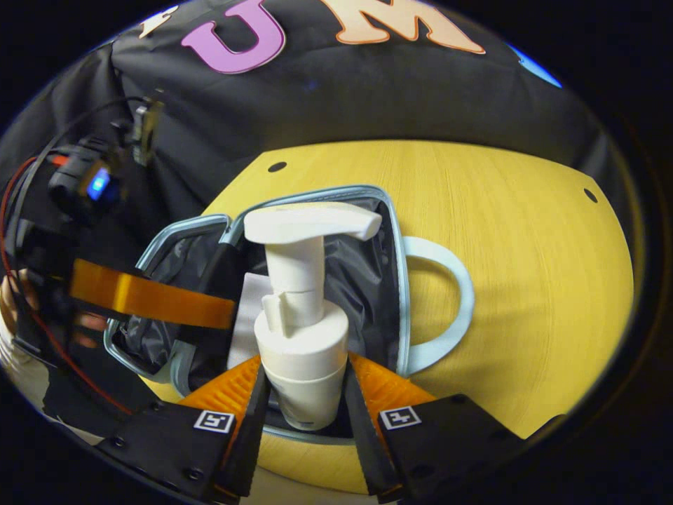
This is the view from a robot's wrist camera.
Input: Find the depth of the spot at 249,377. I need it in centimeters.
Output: 10.0
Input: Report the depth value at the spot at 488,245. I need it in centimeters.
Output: 28.4
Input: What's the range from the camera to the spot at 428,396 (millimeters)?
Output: 80
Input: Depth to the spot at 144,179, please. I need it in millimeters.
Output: 640
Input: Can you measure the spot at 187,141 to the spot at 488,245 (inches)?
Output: 38.9
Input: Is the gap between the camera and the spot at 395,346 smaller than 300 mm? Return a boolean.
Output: true
